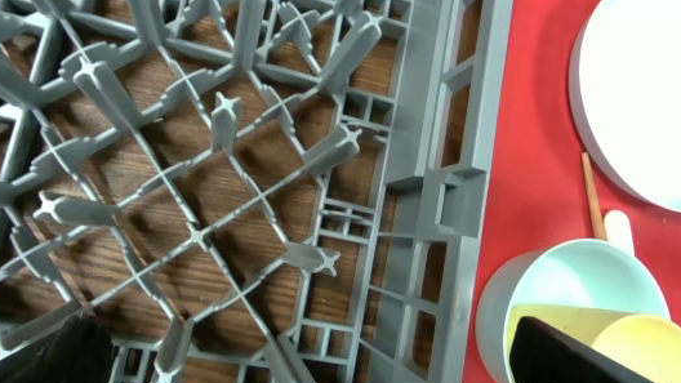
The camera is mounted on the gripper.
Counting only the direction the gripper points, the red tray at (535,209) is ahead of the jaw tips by 18.9 cm.
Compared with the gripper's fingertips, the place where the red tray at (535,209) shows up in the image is higher.
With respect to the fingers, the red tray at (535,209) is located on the right.
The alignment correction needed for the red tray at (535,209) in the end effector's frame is 15.9 cm to the right and 7.0 cm down.
